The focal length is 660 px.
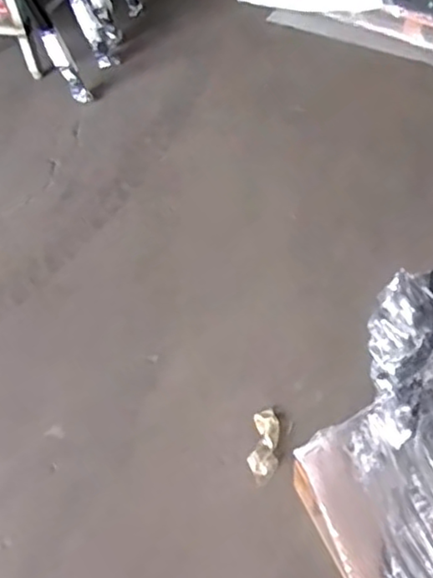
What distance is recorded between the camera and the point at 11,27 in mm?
2434

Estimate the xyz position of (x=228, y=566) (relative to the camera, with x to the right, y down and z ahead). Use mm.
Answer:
(28, 563, 1392)

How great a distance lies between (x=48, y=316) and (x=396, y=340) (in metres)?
1.158

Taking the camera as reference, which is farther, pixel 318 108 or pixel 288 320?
pixel 318 108

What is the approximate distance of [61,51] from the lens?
7.695ft

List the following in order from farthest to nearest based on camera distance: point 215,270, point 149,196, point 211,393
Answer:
point 149,196 > point 215,270 > point 211,393

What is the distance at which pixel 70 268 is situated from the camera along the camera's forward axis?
1952 mm

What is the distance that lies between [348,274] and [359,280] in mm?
34

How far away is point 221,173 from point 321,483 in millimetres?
1166

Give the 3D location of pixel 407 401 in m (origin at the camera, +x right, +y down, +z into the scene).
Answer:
(0.299, 0.175, 1.019)

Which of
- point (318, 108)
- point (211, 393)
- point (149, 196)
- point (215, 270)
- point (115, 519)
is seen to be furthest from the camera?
point (318, 108)

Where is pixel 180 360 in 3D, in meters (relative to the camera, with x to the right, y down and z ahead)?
(-0.088, 0.180, 1.710)

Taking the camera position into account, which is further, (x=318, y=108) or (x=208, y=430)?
(x=318, y=108)

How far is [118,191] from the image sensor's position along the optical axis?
218.0cm

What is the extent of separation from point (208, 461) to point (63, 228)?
0.921m

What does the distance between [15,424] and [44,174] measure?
94.3 cm

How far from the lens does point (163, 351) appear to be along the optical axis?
5.674 ft

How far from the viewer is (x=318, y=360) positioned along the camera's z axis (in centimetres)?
165.0

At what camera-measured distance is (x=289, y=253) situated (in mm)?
1888

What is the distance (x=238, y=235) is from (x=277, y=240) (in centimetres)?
12.4

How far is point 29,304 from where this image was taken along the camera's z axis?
1.884m

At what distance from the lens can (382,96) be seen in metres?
2.507

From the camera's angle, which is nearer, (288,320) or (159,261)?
(288,320)
